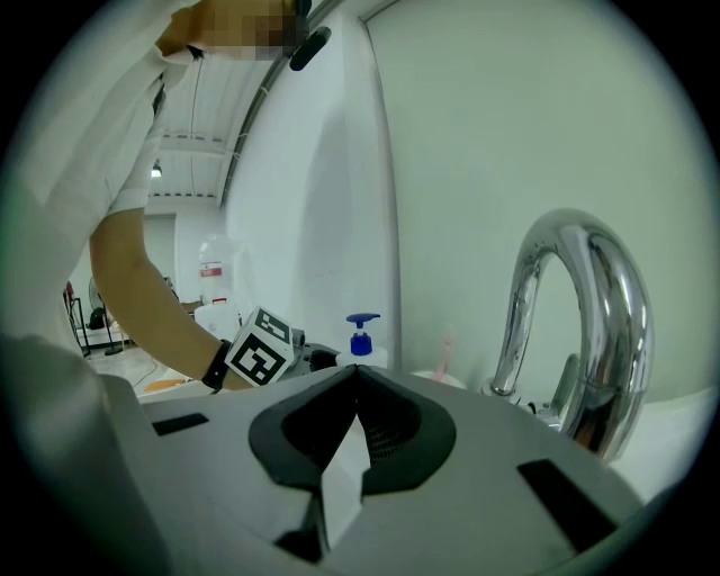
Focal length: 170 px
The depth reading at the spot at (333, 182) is 360mm.
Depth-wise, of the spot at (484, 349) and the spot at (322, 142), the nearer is the spot at (484, 349).
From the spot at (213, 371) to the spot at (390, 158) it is 594mm.
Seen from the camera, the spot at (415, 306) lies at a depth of 388mm.
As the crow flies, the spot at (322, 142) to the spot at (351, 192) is 227mm.
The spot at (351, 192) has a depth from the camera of 329mm.
